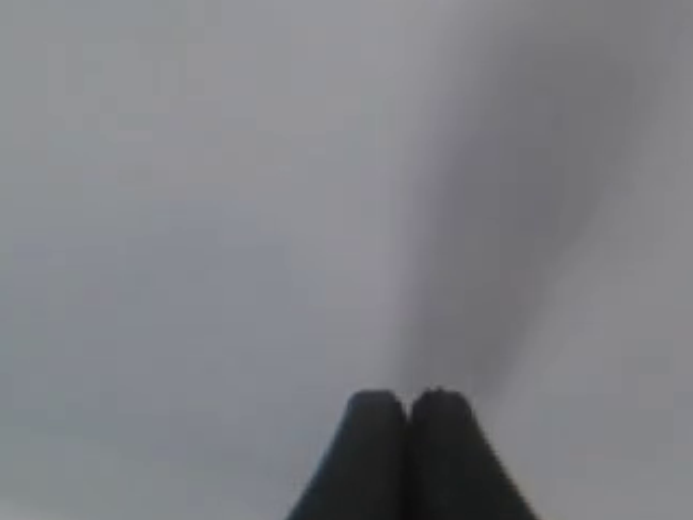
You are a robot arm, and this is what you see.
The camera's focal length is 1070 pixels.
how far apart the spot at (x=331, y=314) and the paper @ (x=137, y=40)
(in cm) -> 4.3 centimetres
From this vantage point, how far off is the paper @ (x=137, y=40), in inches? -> 5.4 inches
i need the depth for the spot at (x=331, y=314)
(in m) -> 0.138 metres
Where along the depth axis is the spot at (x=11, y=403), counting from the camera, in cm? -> 14.1 centimetres
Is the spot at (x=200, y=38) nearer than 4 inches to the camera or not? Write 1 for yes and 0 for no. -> 0
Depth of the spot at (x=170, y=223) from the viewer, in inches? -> 5.4 inches
